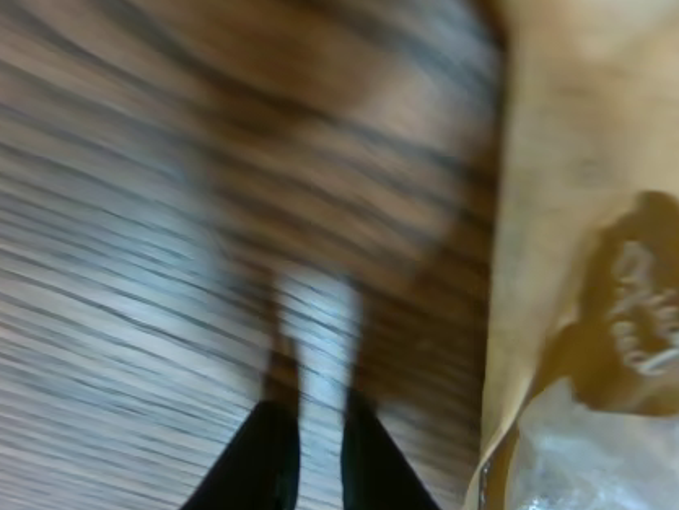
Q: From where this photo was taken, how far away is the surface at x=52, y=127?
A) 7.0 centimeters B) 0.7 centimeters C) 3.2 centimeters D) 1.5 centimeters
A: A
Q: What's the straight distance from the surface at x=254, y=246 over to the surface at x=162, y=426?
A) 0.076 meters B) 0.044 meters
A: B
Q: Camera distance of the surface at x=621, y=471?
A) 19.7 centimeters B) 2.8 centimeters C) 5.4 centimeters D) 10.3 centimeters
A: D
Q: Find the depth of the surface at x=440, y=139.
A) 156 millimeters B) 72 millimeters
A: B
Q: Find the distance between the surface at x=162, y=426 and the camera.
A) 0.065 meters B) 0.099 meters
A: B
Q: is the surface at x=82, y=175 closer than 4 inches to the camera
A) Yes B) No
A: A
